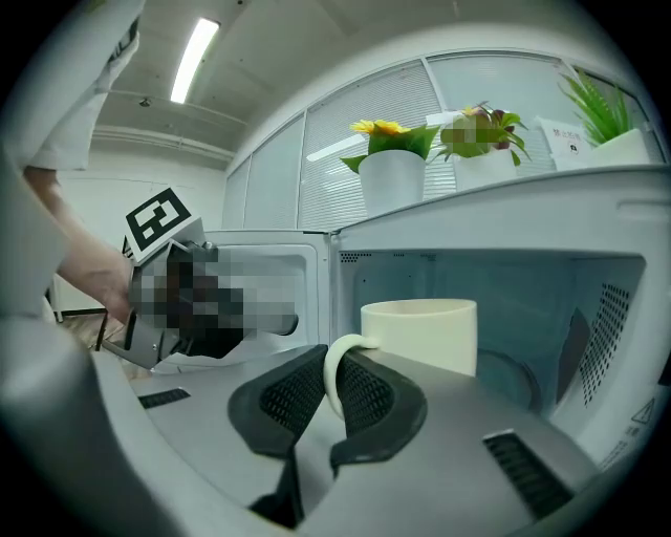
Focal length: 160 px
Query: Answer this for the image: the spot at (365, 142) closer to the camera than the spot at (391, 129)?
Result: Nope
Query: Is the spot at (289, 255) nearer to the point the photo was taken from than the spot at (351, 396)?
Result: Nope
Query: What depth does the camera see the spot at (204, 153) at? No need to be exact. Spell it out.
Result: One hundred eighty-one centimetres
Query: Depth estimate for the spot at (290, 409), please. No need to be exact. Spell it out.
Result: Seven centimetres
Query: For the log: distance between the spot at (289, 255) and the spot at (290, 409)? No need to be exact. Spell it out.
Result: Nineteen centimetres
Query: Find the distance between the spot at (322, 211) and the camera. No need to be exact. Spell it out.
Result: One hundred four centimetres
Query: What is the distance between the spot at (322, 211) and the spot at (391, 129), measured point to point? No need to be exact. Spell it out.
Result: Ninety-two centimetres
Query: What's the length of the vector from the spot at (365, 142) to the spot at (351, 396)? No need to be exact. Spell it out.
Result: One hundred fifteen centimetres
